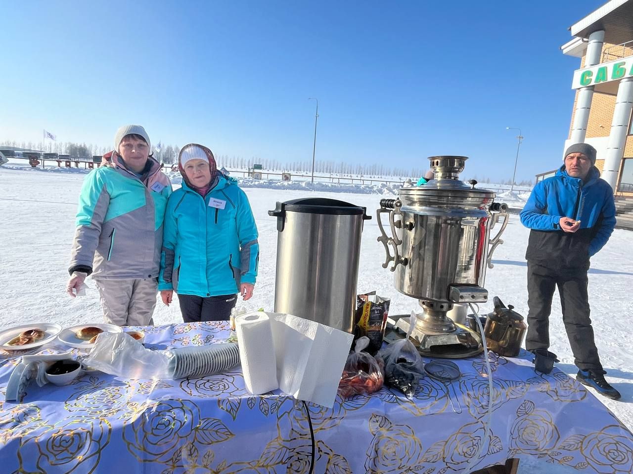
gripper aperture needed for the roll of paper towel?
0.10m
Could you tell me whether the plastic bag @ [128, 358] would fit into a gap 0.2m wide? Answer yes or no.
yes
The samovar lid @ [447, 180], length end to end?
0.33m
How wide is the large metal urn @ [442, 253] from the gripper's point of view?
0.37m
Between the two, the black plastic lid @ [323, 207] and the roll of paper towel, which is the larger?
the black plastic lid
